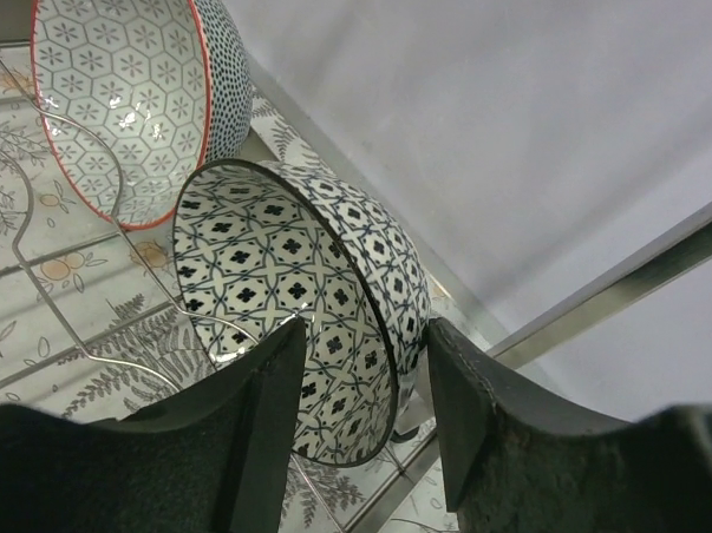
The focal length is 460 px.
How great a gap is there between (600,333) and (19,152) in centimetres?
37.7

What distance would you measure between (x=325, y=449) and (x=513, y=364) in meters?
0.08

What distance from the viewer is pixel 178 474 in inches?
2.18

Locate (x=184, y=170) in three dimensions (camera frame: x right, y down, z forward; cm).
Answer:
(-8.6, -4.8, 23.4)

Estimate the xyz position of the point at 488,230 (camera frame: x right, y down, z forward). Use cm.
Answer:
(9.7, -2.6, 33.8)

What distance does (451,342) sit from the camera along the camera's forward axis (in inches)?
4.68

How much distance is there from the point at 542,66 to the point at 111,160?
0.24 meters

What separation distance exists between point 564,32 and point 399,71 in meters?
0.11

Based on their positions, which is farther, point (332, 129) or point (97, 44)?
point (332, 129)

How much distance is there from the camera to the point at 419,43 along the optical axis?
1.006ft

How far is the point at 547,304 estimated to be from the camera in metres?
0.33

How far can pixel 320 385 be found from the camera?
195mm

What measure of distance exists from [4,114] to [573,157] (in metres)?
0.33

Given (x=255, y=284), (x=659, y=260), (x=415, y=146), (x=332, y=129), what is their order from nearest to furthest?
1. (x=659, y=260)
2. (x=255, y=284)
3. (x=415, y=146)
4. (x=332, y=129)

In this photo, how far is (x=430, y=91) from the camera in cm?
31.7

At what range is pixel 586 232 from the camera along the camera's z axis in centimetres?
29.3

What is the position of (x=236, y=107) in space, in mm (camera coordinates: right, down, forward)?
(-47, -62, 182)

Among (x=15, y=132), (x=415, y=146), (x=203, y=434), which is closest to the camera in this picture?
(x=203, y=434)

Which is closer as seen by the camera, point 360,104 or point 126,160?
point 126,160

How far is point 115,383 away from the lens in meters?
0.21

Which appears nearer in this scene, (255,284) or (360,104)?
(255,284)

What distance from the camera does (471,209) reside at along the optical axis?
339 millimetres

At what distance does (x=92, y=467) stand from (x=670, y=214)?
0.30m
